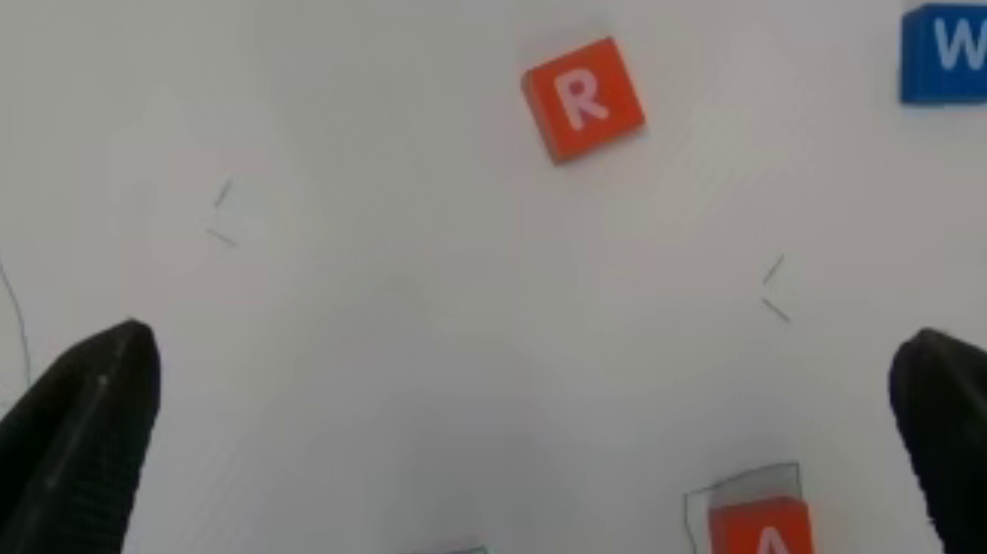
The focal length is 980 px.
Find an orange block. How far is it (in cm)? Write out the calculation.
Position in the image: (576, 89)
Edges: (535, 121), (627, 81)
Apparent size = √((627 - 535)² + (121 - 81)²) = 100 px
Actual size ≈ 3.1 cm
Depth = focal length × actual size / apparent size = 980 × 3.1 / 100 = 30.4 cm
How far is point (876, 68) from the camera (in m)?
0.33
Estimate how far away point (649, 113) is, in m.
0.32
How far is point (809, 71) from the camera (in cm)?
32.7
